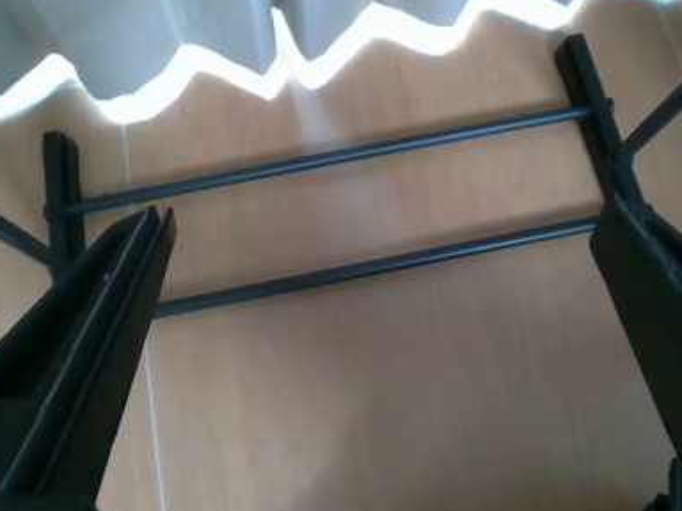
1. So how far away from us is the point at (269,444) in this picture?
About 71.4 centimetres.
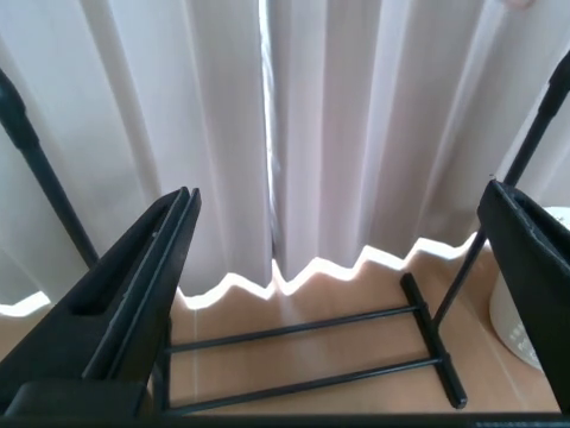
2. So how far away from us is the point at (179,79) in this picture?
About 72.9 centimetres.
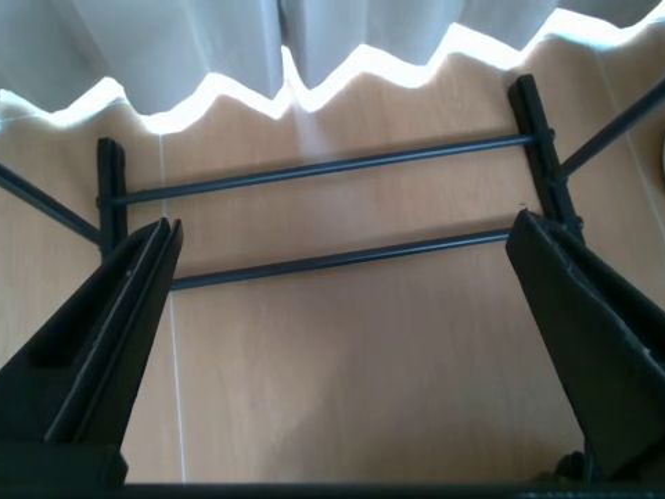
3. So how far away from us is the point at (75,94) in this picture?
About 78.6 centimetres.
